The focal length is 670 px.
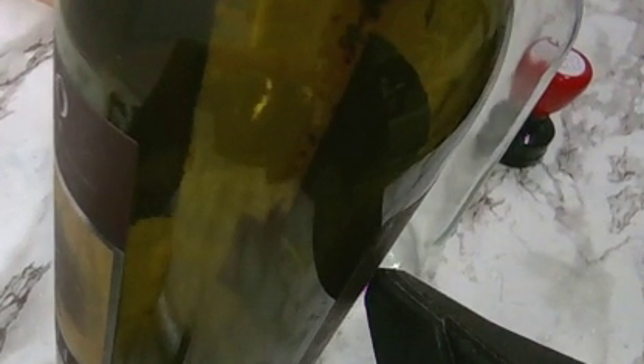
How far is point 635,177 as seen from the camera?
1.570 ft

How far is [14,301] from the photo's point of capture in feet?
1.12

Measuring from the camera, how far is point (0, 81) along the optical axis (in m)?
0.43

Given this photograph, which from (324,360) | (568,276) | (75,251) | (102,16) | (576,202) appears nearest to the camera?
(102,16)

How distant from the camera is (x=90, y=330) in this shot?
0.14 meters

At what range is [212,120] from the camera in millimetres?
93

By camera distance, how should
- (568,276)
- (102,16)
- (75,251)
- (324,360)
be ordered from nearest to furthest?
(102,16) < (75,251) < (324,360) < (568,276)

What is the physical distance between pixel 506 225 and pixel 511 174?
4.1cm

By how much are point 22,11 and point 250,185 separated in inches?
17.58

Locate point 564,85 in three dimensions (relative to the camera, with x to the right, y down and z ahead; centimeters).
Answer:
(13.6, -5.5, 41.4)

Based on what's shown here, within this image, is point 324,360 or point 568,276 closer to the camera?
point 324,360

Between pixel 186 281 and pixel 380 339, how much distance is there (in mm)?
49

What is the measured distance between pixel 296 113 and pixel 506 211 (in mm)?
367

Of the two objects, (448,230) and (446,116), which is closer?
(446,116)

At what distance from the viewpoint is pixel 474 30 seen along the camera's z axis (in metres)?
0.10

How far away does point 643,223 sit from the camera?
0.46 m

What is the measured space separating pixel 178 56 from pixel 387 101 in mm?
30

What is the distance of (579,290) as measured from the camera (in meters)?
0.41

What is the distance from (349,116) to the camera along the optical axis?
95mm

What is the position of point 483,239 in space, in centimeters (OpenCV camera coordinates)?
(9.5, 3.5, 42.5)

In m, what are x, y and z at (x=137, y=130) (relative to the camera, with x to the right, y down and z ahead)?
(-0.027, -0.008, 0.097)

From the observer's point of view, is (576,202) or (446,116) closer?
(446,116)

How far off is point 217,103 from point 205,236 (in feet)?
0.08
